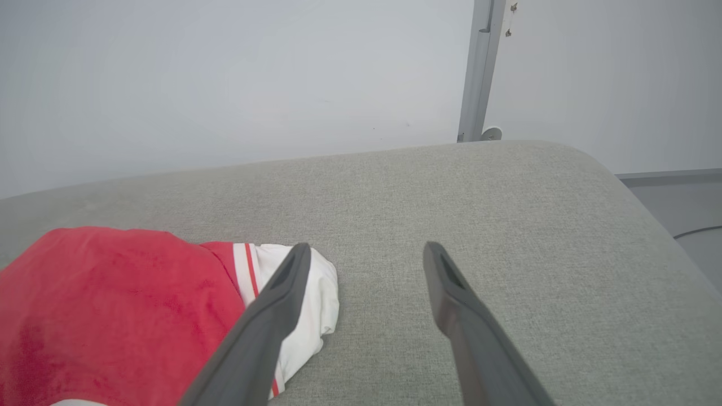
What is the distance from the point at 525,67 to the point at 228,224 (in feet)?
1.834

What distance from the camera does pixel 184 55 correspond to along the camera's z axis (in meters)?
0.449

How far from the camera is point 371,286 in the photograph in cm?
24.1

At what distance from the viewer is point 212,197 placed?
0.357 m

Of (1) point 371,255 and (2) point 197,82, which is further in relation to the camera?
(2) point 197,82

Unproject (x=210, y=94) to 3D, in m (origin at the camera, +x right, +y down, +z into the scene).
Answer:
(-0.267, -0.193, 0.492)

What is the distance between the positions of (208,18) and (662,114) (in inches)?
35.18

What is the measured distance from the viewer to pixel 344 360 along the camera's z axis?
0.205m

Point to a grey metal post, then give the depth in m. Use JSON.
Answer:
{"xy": [479, 74], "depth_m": 0.502}

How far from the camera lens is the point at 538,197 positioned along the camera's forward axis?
1.003ft

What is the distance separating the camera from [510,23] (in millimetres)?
452

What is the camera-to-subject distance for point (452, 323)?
0.078m

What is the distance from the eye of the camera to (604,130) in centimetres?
58.8

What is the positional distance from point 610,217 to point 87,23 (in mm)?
757

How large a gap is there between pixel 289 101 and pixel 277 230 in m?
0.300

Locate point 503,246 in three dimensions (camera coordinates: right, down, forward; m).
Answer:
(0.135, 0.042, 0.261)

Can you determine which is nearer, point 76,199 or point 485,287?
point 485,287

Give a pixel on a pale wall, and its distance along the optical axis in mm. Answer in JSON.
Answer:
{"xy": [225, 84], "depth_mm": 482}

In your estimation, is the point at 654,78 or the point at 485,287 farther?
the point at 654,78
